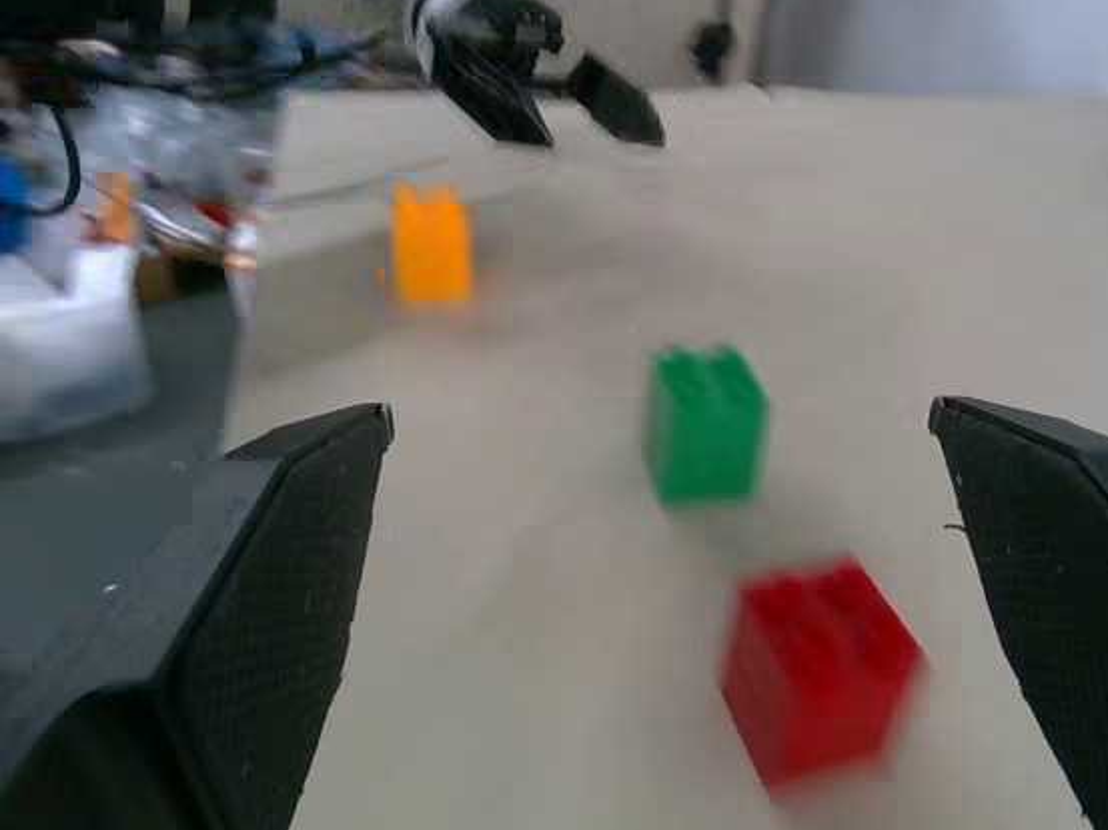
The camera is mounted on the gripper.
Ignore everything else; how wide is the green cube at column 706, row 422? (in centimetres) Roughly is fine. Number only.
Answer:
4
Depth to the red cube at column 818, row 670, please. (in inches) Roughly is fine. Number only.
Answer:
6
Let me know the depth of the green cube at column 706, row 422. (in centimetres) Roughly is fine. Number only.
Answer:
24
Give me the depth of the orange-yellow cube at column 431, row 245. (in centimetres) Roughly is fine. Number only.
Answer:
34
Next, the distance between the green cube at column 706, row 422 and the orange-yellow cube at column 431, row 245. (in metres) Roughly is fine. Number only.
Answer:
0.16
